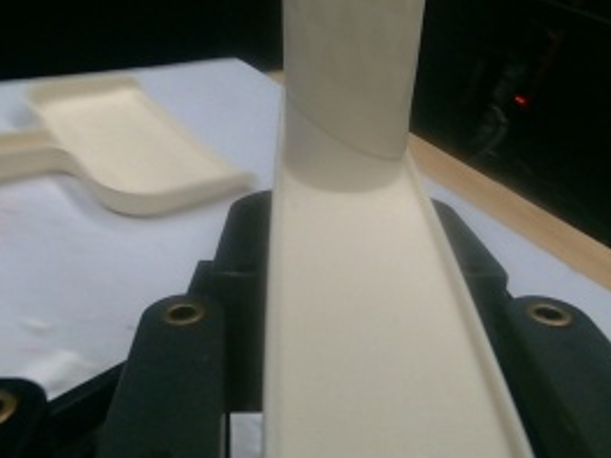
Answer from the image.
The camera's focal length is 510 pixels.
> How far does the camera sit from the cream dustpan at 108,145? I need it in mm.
358 mm
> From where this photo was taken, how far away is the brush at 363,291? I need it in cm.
7.8 cm
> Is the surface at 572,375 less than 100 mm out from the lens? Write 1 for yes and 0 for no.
1
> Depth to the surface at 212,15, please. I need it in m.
0.926 m
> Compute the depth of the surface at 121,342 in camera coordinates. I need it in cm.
22.9 cm
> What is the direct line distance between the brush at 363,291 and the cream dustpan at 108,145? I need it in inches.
12.8 in
